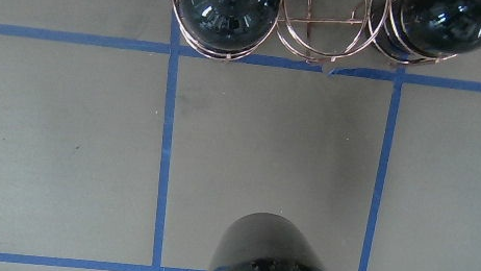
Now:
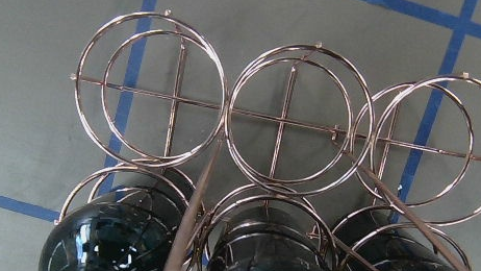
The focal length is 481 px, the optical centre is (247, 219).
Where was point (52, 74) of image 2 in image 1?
out of view
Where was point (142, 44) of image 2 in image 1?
out of view
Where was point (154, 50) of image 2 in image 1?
out of view
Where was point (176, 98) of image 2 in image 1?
out of view
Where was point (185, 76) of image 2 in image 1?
out of view
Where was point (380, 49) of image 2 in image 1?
out of view
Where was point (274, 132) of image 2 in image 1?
out of view
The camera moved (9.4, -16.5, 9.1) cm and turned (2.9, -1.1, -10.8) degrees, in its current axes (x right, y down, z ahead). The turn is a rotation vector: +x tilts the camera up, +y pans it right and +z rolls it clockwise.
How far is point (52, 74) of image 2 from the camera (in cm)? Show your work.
In image 1: out of view, so can't triangulate
Estimated depth: about 38.1 cm
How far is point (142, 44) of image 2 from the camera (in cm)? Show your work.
In image 1: out of view, so can't triangulate
Estimated depth: about 37.6 cm
